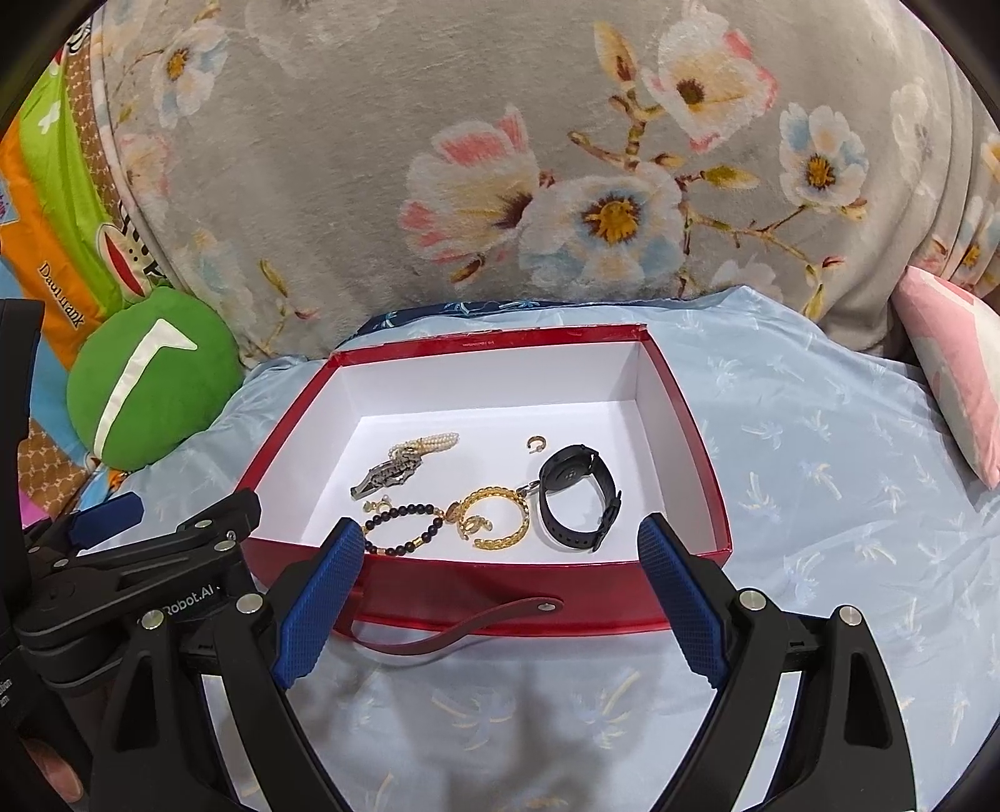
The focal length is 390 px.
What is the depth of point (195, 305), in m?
0.507
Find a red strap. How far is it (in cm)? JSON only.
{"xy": [529, 607], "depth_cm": 19.6}
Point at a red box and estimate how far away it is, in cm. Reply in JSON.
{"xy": [599, 387], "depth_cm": 39.3}
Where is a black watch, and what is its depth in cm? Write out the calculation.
Location: (570, 463)
Endpoints: (539, 474), (615, 519)
Size in pixels = √((615 - 539)² + (519 - 474)²) = 88 px
True size ≈ 6.7 cm
Distance = focal length · true size / size in pixels = 390 · 6.7 / 88 = 29.7 cm
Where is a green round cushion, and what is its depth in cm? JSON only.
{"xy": [185, 373], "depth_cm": 48.2}
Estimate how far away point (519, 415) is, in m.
0.407
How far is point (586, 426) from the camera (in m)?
0.382
